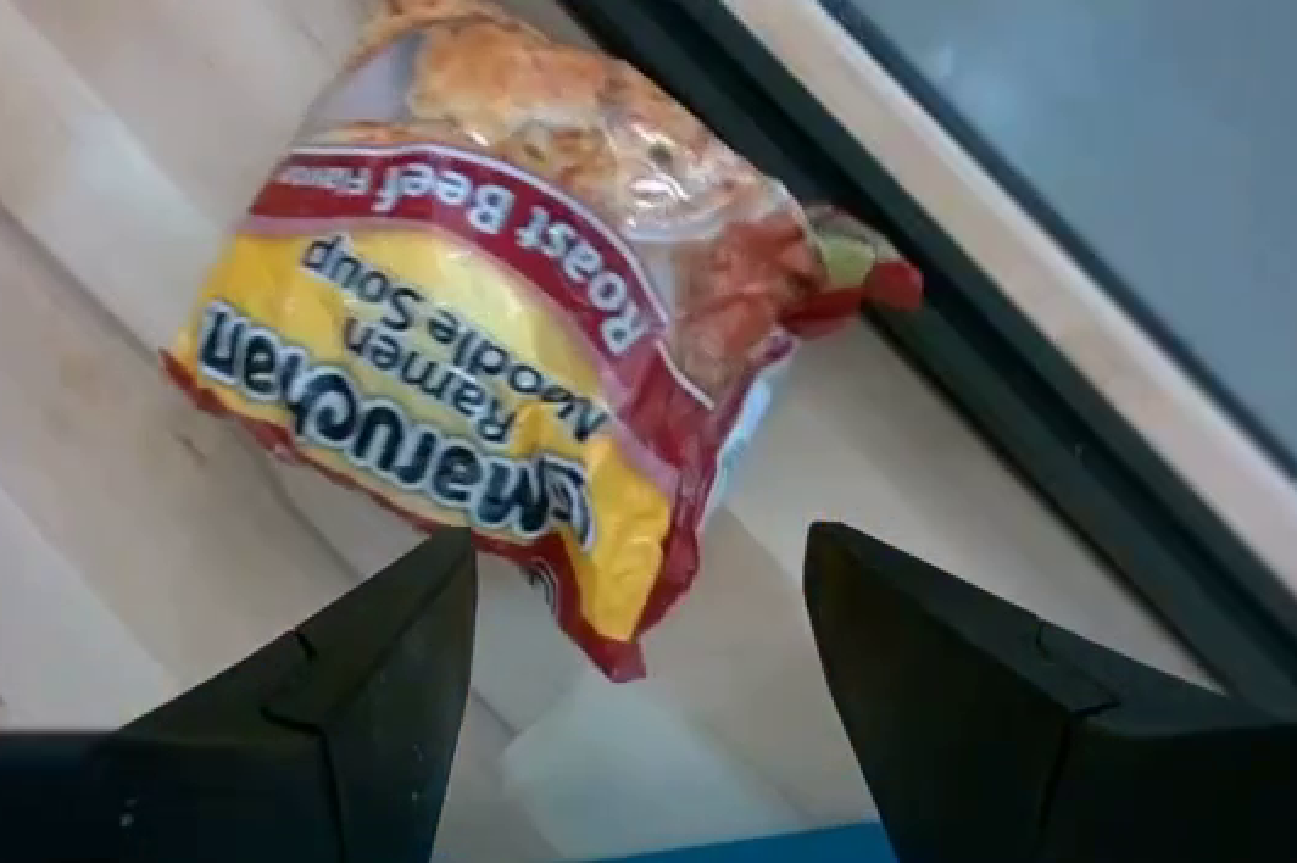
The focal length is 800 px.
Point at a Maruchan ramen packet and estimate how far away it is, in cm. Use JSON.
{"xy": [515, 366], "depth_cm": 14.3}
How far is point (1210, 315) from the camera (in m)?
0.18
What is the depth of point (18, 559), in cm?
20.3
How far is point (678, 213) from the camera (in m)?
0.14
